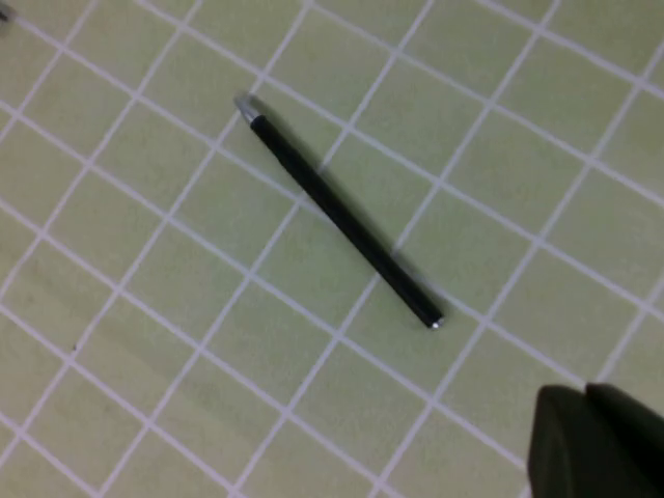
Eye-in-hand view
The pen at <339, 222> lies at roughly 26.8 cm from the camera.
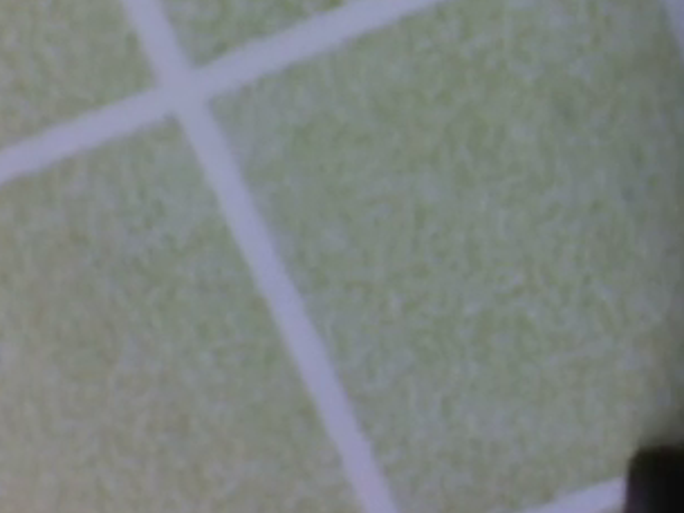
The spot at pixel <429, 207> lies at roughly 11.7 cm from the camera.
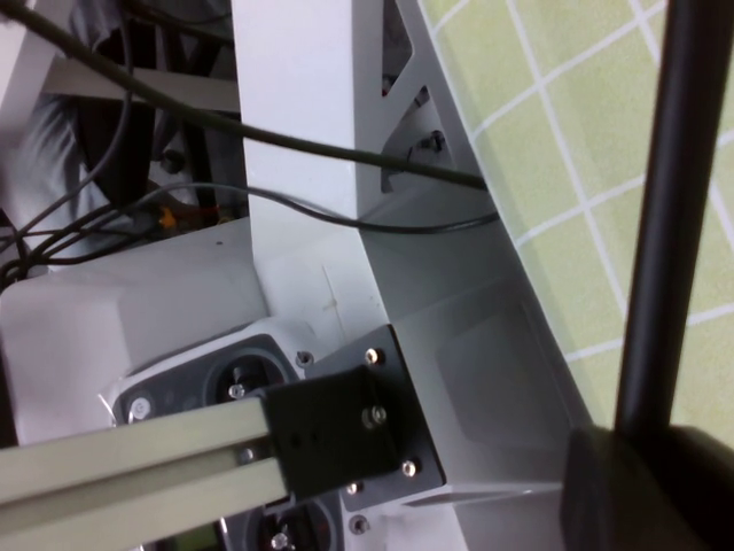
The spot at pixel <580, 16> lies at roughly 22.6 cm from the camera.
